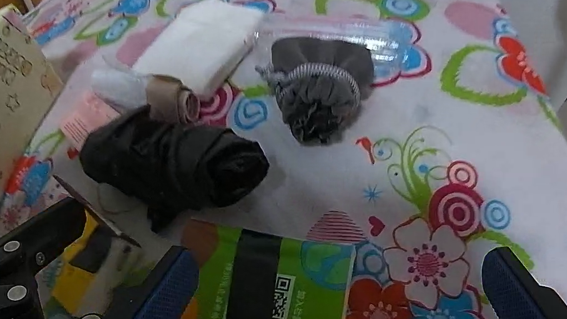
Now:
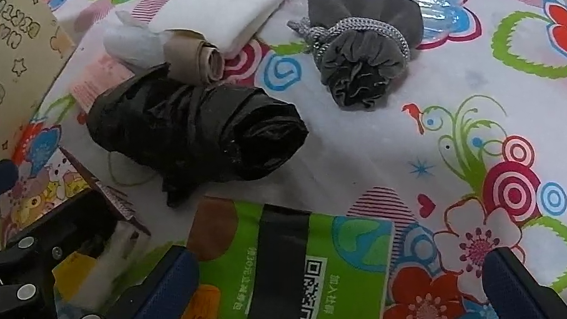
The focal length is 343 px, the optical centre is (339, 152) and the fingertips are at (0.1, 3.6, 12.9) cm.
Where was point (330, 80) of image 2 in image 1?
[289, 119]
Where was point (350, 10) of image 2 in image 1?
[307, 57]
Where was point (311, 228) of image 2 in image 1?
[282, 250]
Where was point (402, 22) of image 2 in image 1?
[352, 65]
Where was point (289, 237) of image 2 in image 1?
[261, 257]
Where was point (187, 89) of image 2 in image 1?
[168, 129]
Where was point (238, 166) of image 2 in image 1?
[211, 195]
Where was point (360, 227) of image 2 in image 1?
[325, 251]
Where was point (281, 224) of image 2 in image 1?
[255, 245]
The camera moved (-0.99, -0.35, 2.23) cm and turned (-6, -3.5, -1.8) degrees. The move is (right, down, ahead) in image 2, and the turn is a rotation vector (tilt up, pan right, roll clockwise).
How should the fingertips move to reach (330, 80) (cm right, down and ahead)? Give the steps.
Same point in image 1: (289, 119)
Lens distortion: small
With the camera's turn undone = (289, 119) rotated by (6, 3.5, 1.8) degrees = (311, 81)
Shift in x = 311 - 330 = -19 px
Pixels from centre = 311 - 339 = -28 px
Depth = (focal length * move right - pixels from centre * move ahead) / shift = (343 * (-0.99) - (-28) * 2.23) / (-19) = (-339.57 - (-62.44)) / (-19) = -277.13 / (-19) = 14.6 cm
Right of the camera = (x - centre x) * depth / focal length = (330 - 339) * 14.6 / 343 = -0.4 cm
Down from the camera = (y - centre y) * depth / focal length = (80 - 152) * 14.6 / 343 = -3.1 cm
From the fingertips = (right, down, depth) - fingertips = (-0.4, -3.1, 14.6) - (0.1, 3.6, 12.9) = (-0.5, -6.7, 1.7) cm
Between the fingers? no
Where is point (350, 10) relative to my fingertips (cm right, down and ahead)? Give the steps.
Same point in image 1: (307, 57)
Lens distortion: too large to triangulate
Estimated depth: about 15.0 cm
Right of the camera: about 0.5 cm
Down from the camera: about -6.6 cm
From the fingertips = (right, down, depth) - fingertips = (0.5, -6.6, 15.0) - (0.1, 3.6, 12.9) = (0.4, -10.2, 2.1) cm
Between the fingers? no
